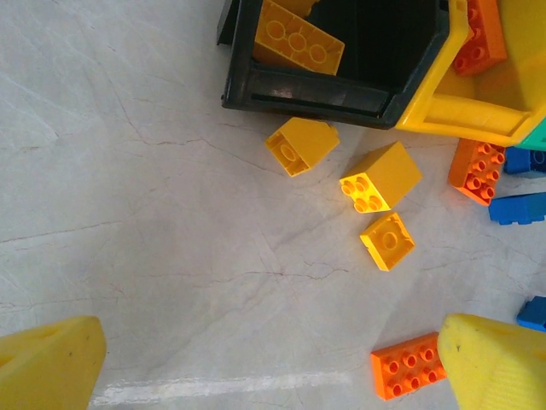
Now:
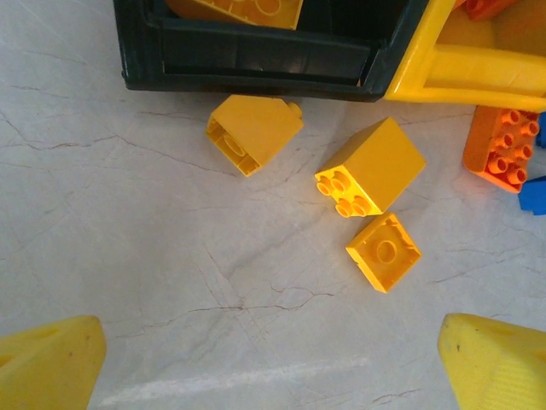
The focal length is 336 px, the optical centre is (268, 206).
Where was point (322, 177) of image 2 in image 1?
[345, 181]
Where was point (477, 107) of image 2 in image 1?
[460, 139]
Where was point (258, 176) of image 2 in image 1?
[299, 177]
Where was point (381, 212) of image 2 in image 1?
[389, 208]
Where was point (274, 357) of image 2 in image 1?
[303, 314]
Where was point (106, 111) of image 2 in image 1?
[196, 121]
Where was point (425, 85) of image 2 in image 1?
[424, 121]
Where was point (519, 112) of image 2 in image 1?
[490, 145]
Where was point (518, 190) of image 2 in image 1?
[488, 204]
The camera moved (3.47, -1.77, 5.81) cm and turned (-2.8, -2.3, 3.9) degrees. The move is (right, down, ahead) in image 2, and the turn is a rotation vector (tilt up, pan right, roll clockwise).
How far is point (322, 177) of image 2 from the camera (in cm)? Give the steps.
Same point in image 1: (345, 181)
Lens distortion: small
Corrected for the turn = (345, 181) rotated by (2.8, 2.3, -3.9) degrees = (357, 158)
Parallax in x = 357 - 322 = 35 px
Pixels from centre = 357 - 268 = 89 px
Depth = (focal length · move right - pixels from centre · move ahead) / parallax = (336 · 3.47 - 89 · 5.81) / 35 = (1165.92 - 517.09) / 35 = 648.83 / 35 = 18.5 cm
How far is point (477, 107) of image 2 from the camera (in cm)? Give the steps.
Same point in image 1: (460, 139)
Lens distortion: small
Corrected for the turn = (460, 139) rotated by (2.8, 2.3, -3.9) degrees = (475, 106)
Parallax in x = 475 - 477 = -2 px, too small to triangulate
Depth by eye ≈ 21.9 cm
